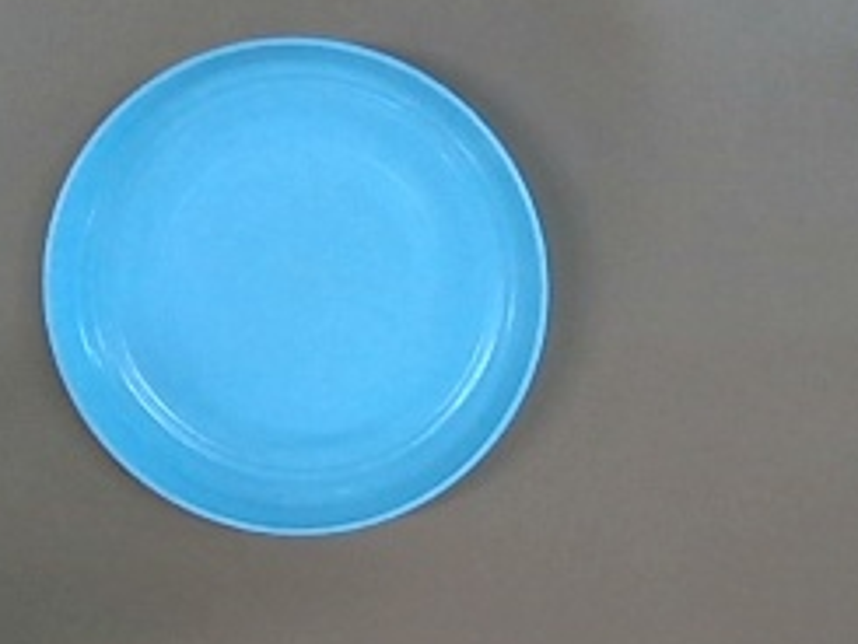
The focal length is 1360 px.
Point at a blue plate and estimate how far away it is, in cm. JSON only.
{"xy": [299, 278], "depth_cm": 55.0}
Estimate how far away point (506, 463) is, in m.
0.568
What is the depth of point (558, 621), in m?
0.580
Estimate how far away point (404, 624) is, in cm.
57.9
